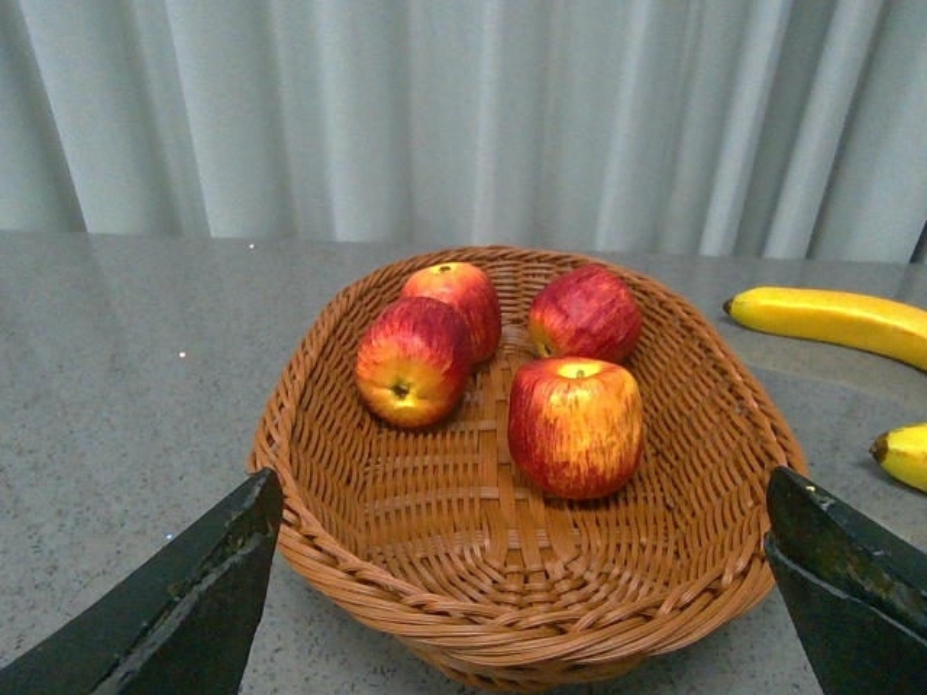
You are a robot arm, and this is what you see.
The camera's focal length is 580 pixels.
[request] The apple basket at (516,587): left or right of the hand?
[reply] right
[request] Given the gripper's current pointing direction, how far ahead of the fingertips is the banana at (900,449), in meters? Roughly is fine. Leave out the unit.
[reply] 0.17
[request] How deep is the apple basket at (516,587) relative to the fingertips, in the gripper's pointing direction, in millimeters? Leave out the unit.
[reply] 87
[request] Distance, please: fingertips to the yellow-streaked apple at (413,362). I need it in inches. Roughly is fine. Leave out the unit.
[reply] 8
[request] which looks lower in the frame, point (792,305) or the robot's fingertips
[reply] the robot's fingertips
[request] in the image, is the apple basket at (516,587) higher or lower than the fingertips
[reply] lower
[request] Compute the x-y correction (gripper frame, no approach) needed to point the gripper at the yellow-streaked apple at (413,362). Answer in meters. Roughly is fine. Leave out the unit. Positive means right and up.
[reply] [-0.04, -0.09]
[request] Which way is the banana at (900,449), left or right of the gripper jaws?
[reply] right
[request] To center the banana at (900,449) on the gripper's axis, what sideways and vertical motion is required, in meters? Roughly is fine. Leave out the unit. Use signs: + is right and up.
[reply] [0.23, -0.13]
